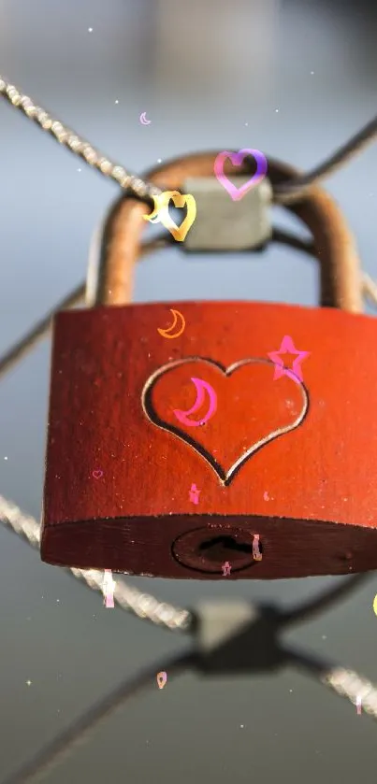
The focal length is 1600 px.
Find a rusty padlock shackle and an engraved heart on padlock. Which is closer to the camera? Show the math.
Rusty padlock shackle: at (202, 165), depth ≈ 20.2 cm
Engraved heart on padlock: at (235, 407), depth ≈ 17.8 cm
Compare the depths: 17.8 < 20.2
Closer: engraved heart on padlock
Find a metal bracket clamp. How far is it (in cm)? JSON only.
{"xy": [228, 216], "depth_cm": 20.1}
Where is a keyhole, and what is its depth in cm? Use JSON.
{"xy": [224, 549], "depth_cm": 19.7}
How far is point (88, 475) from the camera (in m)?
0.177
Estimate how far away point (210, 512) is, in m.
0.173
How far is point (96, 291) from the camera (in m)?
0.201
